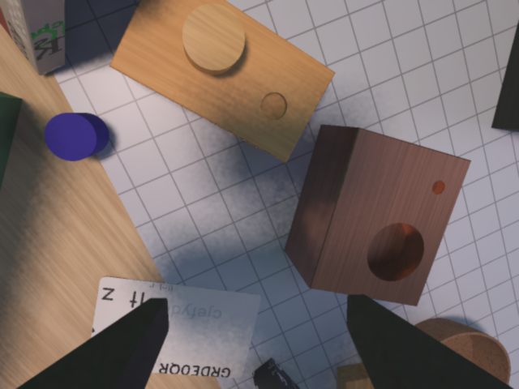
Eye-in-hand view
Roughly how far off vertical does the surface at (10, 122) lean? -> 0°
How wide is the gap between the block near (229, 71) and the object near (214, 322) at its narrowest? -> 7.9 cm
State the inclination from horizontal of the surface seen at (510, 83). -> 90°
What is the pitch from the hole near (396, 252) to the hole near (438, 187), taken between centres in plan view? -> 3.4 cm
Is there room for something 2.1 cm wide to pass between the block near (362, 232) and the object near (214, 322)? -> yes
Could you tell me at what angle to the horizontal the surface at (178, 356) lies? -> 0°
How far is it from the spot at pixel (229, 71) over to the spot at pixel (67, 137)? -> 7.1 cm
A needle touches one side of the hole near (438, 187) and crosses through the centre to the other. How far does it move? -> 0.6 cm
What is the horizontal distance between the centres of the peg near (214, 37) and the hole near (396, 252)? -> 11.6 cm
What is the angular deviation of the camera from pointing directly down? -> 17°
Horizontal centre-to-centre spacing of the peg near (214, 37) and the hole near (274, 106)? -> 3.2 cm
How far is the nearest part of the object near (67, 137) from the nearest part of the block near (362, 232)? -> 10.0 cm
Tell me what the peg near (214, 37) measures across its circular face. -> 2.1 cm
